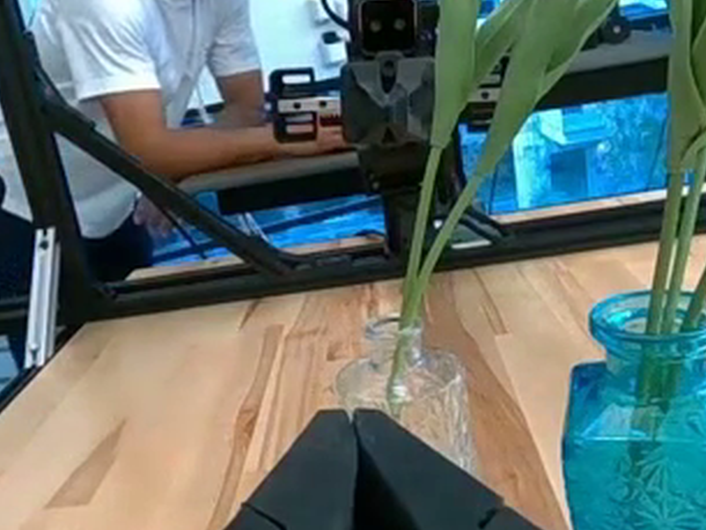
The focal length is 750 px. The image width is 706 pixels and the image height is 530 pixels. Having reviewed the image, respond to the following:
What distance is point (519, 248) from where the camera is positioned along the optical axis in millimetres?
761

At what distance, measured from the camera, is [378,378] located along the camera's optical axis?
35.7 centimetres

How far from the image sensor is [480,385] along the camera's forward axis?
1.712 ft

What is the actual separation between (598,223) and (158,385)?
0.471m

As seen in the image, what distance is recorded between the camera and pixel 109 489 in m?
0.455

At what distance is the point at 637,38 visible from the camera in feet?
3.956

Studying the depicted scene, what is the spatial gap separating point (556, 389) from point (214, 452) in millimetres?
228

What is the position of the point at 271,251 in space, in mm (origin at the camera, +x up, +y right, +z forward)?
(14, -84, 771)

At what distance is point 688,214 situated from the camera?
0.847ft

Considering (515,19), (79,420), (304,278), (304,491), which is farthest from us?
(304,278)

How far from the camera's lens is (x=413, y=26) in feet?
1.926

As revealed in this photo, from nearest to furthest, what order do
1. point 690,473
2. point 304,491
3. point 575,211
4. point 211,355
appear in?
point 304,491, point 690,473, point 211,355, point 575,211

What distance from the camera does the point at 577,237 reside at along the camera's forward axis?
30.05 inches

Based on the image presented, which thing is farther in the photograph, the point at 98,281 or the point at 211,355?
the point at 98,281

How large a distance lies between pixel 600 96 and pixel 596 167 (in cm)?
140.6

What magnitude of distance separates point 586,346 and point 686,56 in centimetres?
36.6

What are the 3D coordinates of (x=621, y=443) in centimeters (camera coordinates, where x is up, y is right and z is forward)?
(-6.3, 9.4, 26.9)

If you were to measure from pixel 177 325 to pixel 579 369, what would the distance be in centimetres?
49.6

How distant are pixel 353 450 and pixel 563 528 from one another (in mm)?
314

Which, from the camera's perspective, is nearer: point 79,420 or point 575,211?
point 79,420

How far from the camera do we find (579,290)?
2.163 ft

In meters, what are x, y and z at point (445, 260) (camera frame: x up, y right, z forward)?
(0.004, 0.091, 0.765)

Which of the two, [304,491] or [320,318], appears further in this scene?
[320,318]
